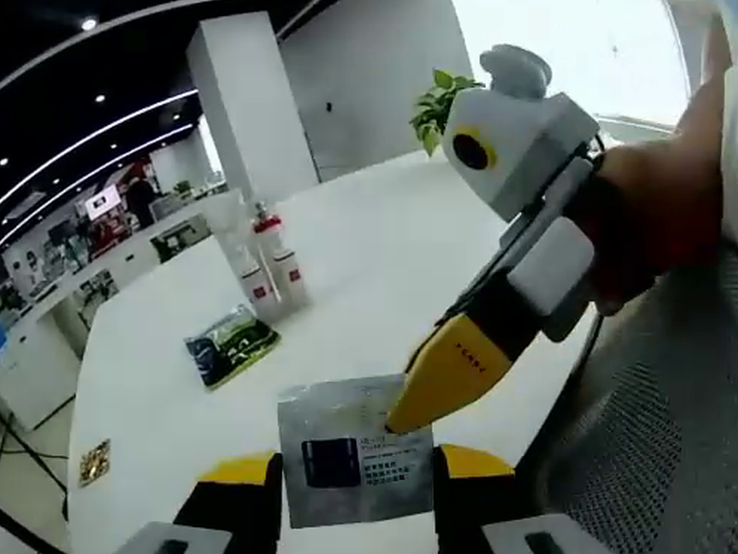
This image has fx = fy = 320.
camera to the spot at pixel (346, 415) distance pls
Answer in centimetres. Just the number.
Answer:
10.5
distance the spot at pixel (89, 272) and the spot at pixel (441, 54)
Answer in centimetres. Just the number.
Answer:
335.7
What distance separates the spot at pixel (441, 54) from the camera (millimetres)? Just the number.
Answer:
2098
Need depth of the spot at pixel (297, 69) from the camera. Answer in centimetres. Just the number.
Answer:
309.9
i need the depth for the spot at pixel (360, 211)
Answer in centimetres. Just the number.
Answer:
78.6
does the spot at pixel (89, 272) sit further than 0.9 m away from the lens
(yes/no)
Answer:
yes
